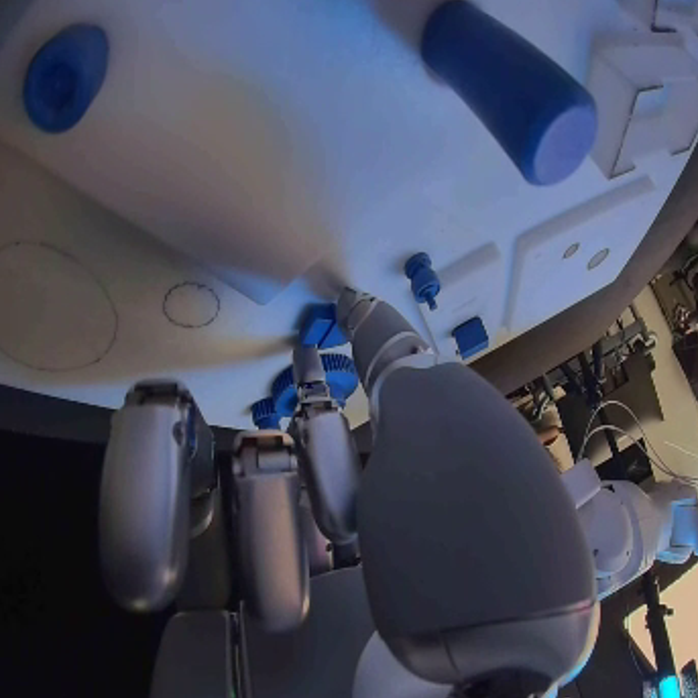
point [578, 214] further from lens than point [216, 247]
Answer:
yes
How much is the distance from point [320, 263] to point [578, 214]? Reply in plain English.
Answer:
Around 14.9 centimetres, point to point.
Point [558, 263] or point [611, 363], which one's closer? Reply in plain English.
Answer:
Point [558, 263] is the nearer one.
